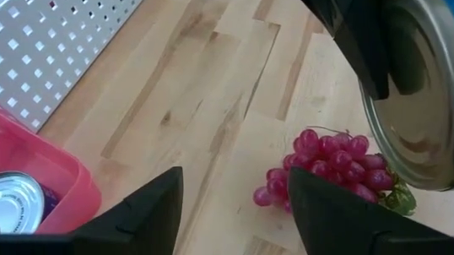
[request] Looking at the image, how far left or right of the fingertips is the lid @ x=421, y=120?
[reply] Right 6.3 cm.
[request] For the gripper to line up with the lid @ x=421, y=120, what vertical move in the gripper's frame is needed?
[reply] Up 2.6 cm.
